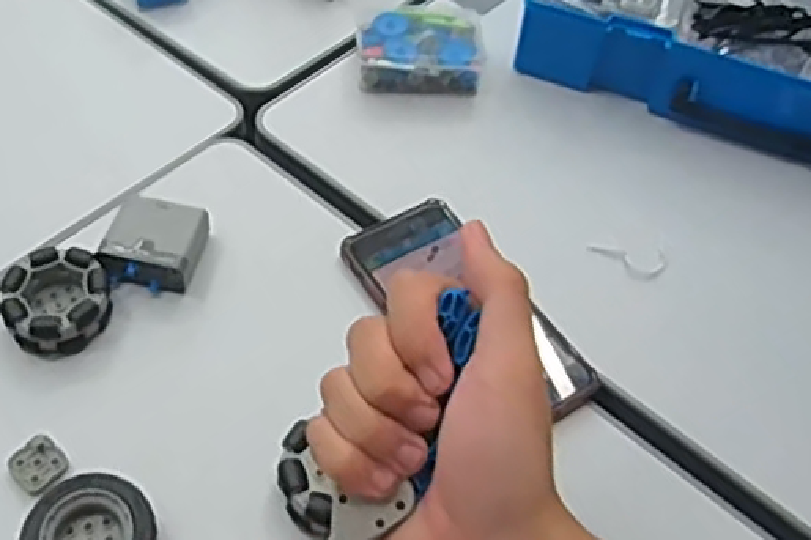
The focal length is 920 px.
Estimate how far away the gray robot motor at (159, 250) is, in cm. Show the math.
Edges: (104, 235), (202, 258)
Actual size ≈ 6.2 cm
Size in pixels = sqrt((202 - 104)^2 + (258 - 235)^2) = 101 px
Distance from the camera = focal length * actual size / size in pixels = 920 * 6.2 / 101 = 56.5 cm
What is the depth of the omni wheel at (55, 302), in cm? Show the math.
Edges: (0, 303), (113, 303)
Actual size ≈ 6.7 cm
Size in pixels = 113 - 0 = 113 px
Distance from the camera = focal length * actual size / size in pixels = 920 * 6.7 / 113 = 54.5 cm
